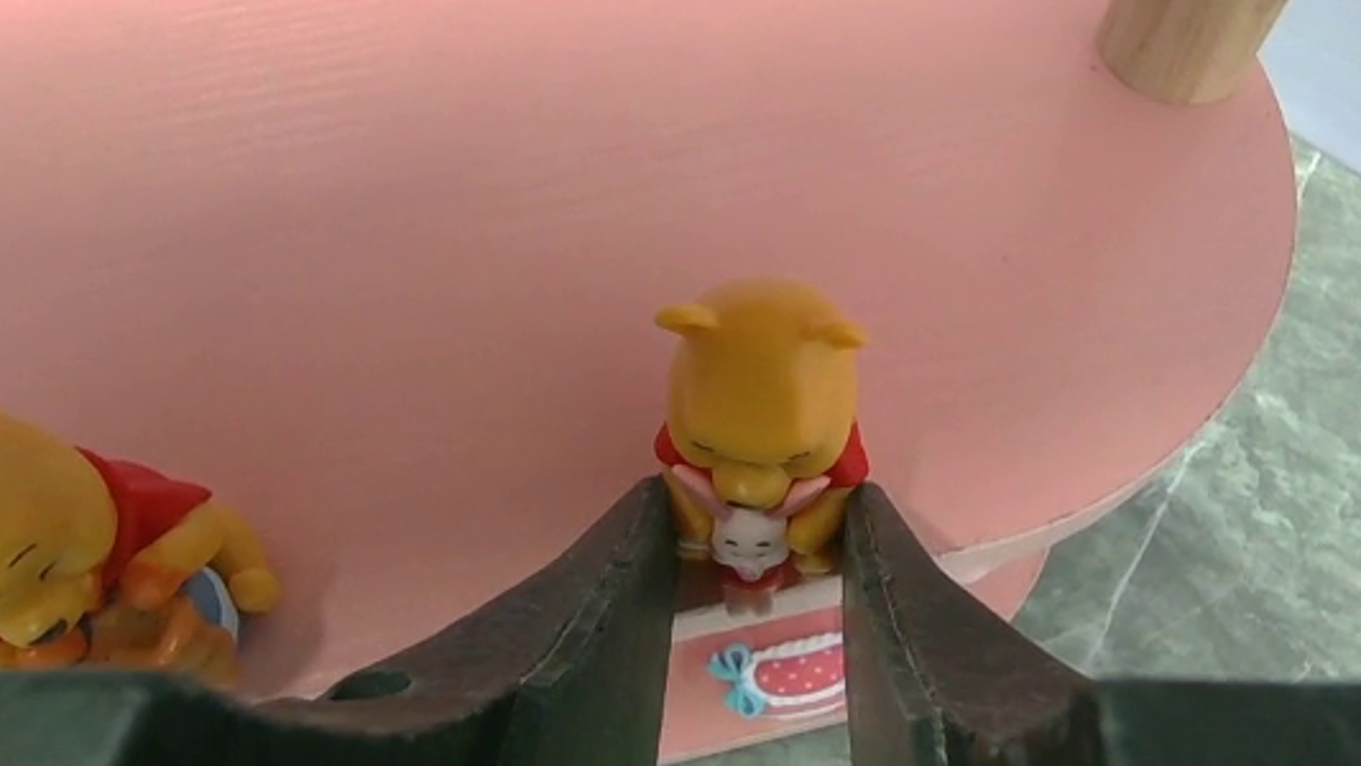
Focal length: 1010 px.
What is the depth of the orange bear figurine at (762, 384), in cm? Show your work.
Actual size: about 2.9 cm
Edge pixels: (762, 279), (762, 511)
Size in the image = 511 - 279 = 232 px
Distance = focal length * actual size / size in the image = 1010 * 2.9 / 232 = 12.6 cm
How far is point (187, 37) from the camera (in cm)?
19.5
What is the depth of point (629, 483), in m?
0.156
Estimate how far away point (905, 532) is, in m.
0.119
